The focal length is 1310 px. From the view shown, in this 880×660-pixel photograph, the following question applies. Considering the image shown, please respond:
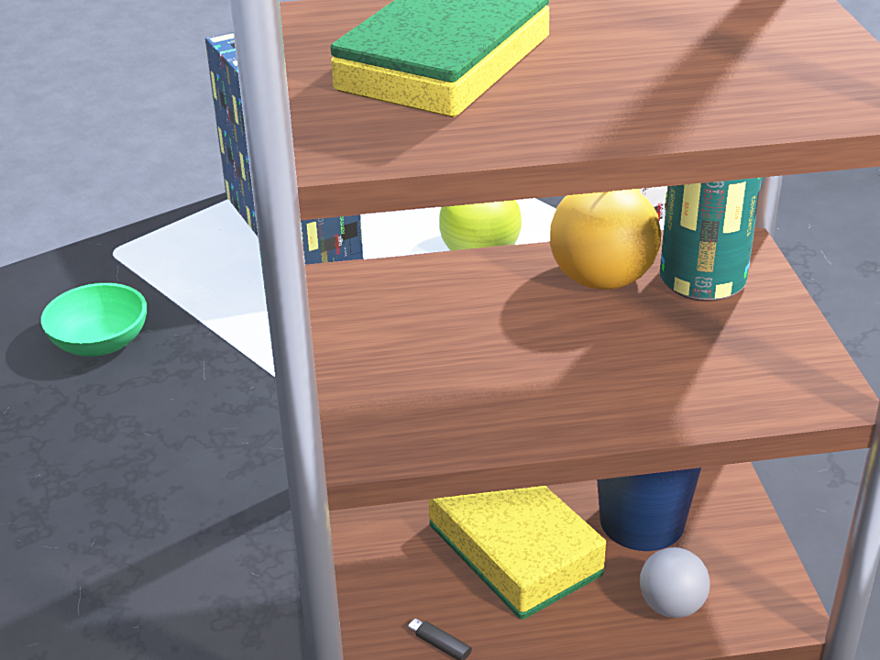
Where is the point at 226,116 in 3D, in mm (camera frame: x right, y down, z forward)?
(-194, -194, 1189)

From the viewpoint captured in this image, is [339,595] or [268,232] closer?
[268,232]

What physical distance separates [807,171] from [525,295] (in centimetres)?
23.9

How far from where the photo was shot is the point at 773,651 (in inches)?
31.29

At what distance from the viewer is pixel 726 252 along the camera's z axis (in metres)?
0.764

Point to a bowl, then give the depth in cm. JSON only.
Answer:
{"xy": [94, 319], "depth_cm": 110.8}

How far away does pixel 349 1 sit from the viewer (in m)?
0.726

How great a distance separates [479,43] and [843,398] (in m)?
0.281

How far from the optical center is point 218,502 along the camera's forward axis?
0.932 m

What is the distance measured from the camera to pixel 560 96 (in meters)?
0.626

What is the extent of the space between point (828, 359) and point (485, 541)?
9.48 inches

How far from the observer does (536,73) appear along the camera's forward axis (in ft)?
2.121

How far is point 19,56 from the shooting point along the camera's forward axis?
3.345 metres

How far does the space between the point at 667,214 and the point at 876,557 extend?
230mm

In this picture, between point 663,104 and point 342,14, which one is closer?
point 663,104

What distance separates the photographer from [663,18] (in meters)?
0.698

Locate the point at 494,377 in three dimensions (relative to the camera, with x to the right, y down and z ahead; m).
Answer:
(0.031, 0.026, 0.734)

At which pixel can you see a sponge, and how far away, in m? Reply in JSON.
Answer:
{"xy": [521, 544], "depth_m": 0.826}

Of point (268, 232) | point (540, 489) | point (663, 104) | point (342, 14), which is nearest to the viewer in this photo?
point (268, 232)
